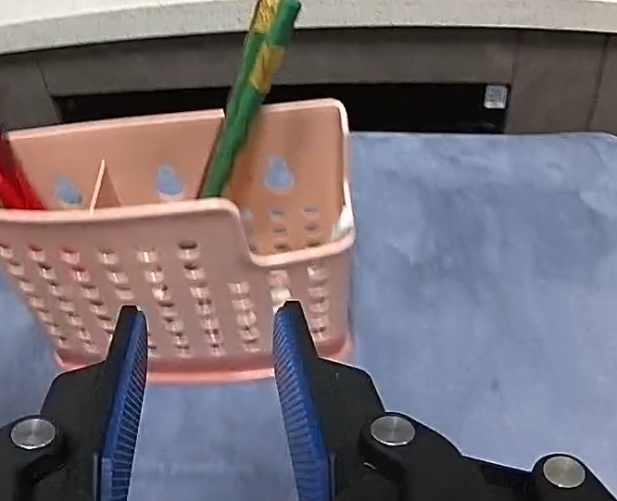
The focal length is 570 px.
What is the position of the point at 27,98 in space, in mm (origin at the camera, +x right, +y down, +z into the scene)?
(-376, -202, 688)

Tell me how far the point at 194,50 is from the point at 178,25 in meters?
0.04

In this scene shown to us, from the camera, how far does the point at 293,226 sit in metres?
0.32

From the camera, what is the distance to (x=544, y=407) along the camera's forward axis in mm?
314

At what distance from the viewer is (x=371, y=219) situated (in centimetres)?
41.8

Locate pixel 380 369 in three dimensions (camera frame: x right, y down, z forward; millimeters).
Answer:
(44, 72, 339)

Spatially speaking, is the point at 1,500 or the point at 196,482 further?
the point at 196,482

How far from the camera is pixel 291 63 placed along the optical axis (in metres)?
0.65

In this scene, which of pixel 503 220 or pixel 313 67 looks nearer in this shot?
pixel 503 220

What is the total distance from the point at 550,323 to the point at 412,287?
97mm

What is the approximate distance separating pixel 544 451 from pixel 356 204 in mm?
226

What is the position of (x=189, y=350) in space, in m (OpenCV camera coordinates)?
(-0.066, 0.057, 0.319)

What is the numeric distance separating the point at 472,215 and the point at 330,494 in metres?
0.36

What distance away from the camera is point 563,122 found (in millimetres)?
691

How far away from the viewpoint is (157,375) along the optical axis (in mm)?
336

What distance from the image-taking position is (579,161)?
44.9 cm

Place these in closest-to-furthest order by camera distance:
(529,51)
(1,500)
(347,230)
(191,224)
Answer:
(1,500) → (191,224) → (347,230) → (529,51)

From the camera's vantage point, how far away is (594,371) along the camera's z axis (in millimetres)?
325

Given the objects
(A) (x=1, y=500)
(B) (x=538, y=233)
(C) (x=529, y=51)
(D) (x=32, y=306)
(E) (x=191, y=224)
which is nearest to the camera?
(A) (x=1, y=500)

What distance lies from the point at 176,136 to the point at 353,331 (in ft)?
0.54

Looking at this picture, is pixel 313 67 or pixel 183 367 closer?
pixel 183 367

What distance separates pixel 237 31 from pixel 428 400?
1.510 ft

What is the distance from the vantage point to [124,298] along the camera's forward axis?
10.85 inches
